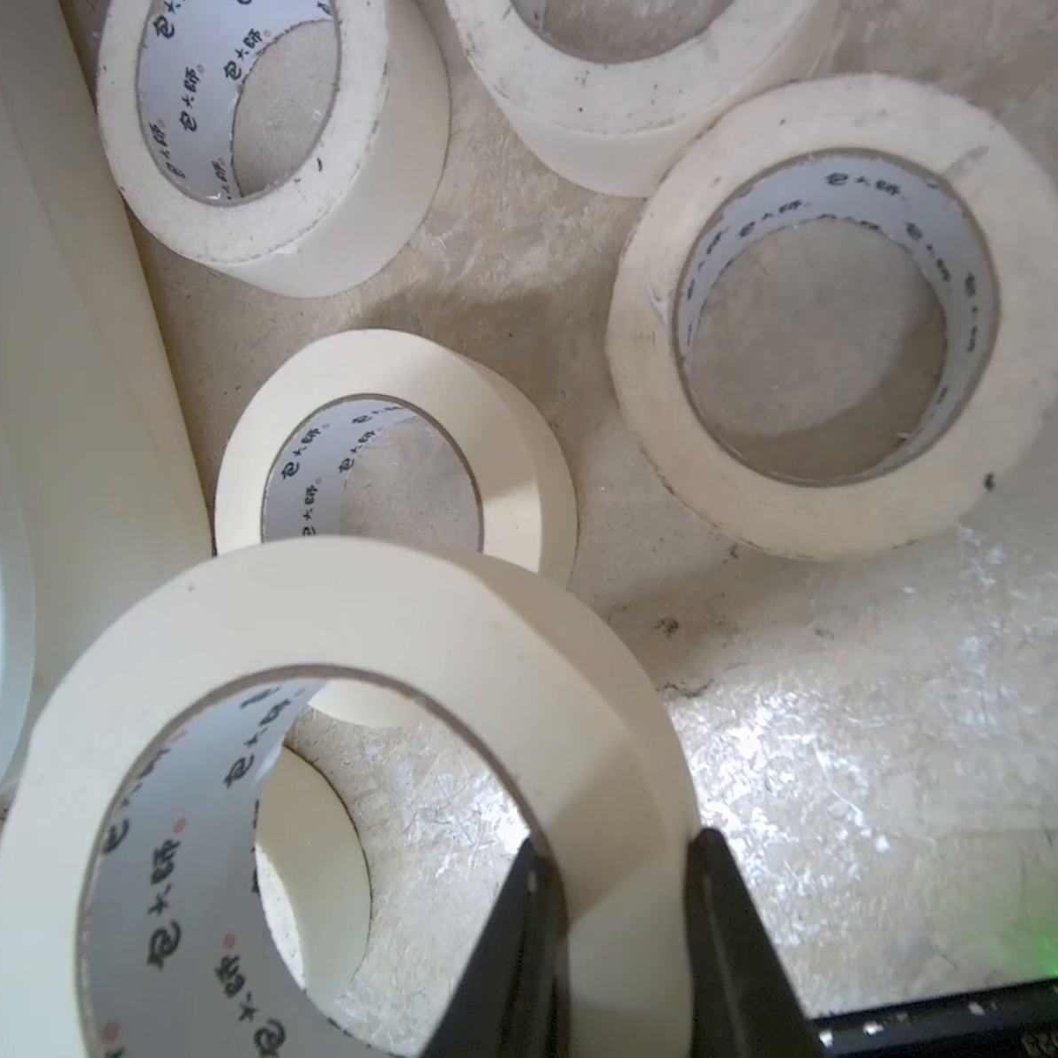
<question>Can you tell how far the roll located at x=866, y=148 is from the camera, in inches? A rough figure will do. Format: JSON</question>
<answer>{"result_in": 6}</answer>
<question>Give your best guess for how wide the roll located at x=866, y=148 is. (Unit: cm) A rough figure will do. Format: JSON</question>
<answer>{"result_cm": 11}</answer>
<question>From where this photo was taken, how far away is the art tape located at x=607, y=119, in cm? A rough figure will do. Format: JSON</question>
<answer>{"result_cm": 17}</answer>
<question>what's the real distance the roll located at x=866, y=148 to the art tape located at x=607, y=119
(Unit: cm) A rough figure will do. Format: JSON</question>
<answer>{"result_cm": 7}</answer>
